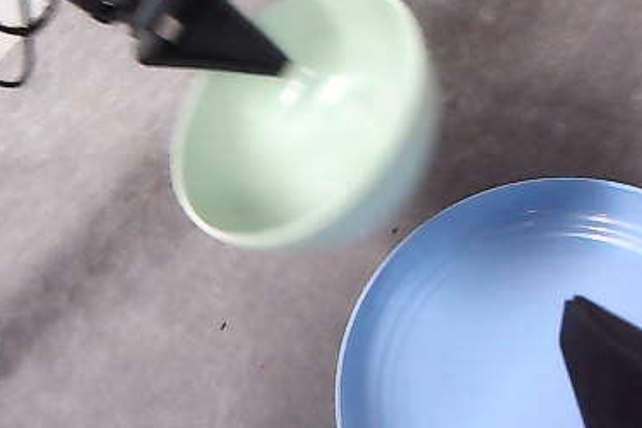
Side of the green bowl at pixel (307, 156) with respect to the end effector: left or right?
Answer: right
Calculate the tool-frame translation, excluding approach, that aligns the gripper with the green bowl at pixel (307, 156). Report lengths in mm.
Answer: 16 to the right, then 90 down
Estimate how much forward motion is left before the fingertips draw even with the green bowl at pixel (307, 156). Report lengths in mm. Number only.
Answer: 285
